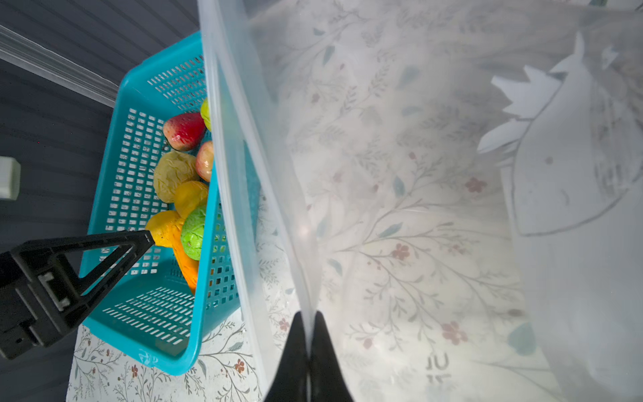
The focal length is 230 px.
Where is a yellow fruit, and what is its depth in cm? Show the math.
Pixel: (191, 194)
Edge pixels: (175, 207), (204, 184)
Apparent span = sqrt((204 - 175)^2 + (207 - 184)^2) = 37 px
Physical span: about 5.2 cm
Depth = focal length * physical span / apparent span = 230 * 5.2 / 37 = 32.3 cm
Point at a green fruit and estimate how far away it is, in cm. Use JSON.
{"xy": [195, 222], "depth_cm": 28.9}
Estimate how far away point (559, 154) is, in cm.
18.7
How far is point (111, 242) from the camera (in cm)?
19.3
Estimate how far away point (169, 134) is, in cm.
37.2
